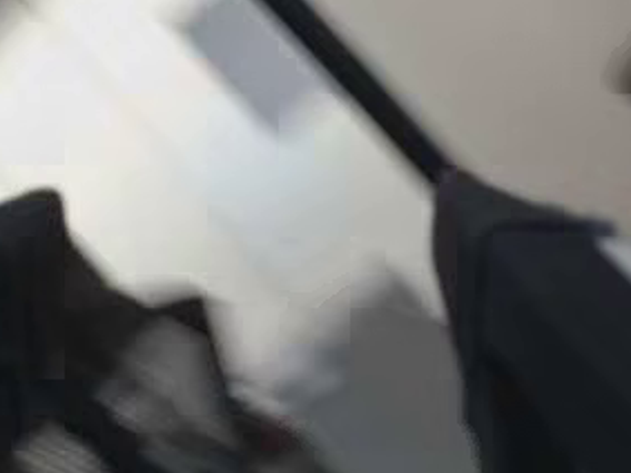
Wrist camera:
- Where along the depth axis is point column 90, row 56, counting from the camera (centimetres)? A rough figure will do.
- 261 centimetres
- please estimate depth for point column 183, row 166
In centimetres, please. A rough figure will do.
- 264 centimetres
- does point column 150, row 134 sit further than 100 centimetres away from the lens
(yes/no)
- Yes
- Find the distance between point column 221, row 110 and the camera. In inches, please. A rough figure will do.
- 102 inches
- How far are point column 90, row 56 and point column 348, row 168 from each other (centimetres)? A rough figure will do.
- 52 centimetres
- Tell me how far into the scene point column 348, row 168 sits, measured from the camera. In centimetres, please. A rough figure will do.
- 258 centimetres
